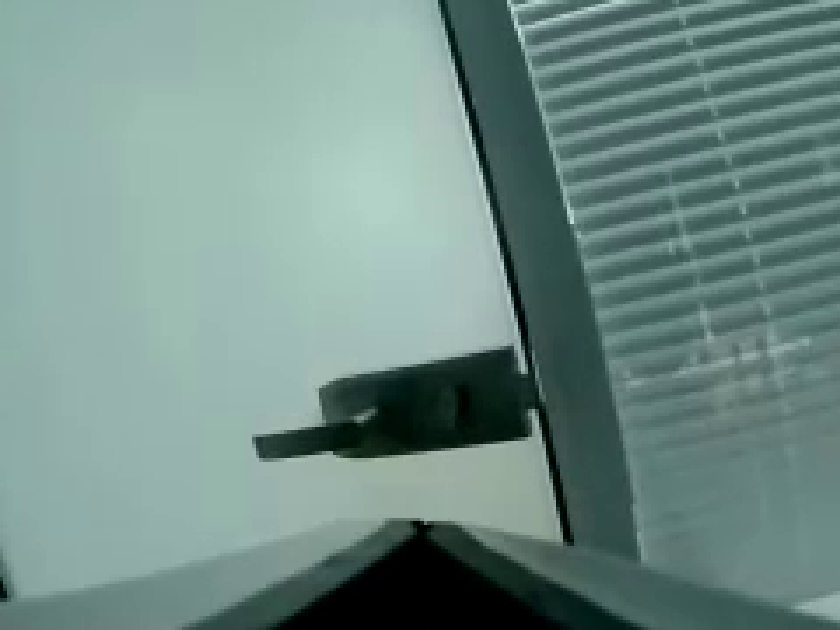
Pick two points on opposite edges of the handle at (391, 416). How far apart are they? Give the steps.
Actual size ≈ 22.5 cm
Edges: (253, 443), (532, 390)
Size in the image = √((532 - 253)² + (443 - 390)²) = 284 px
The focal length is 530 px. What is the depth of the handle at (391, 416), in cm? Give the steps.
Distance from the camera = focal length · actual size / size in the image = 530 · 22.5 / 284 = 42.0 cm
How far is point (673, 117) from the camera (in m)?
0.421
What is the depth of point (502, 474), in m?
0.450
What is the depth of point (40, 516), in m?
0.597
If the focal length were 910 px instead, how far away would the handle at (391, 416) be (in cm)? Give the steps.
Distance from the camera = focal length · actual size / size in the image = 910 · 22.5 / 284 = 72.1 cm
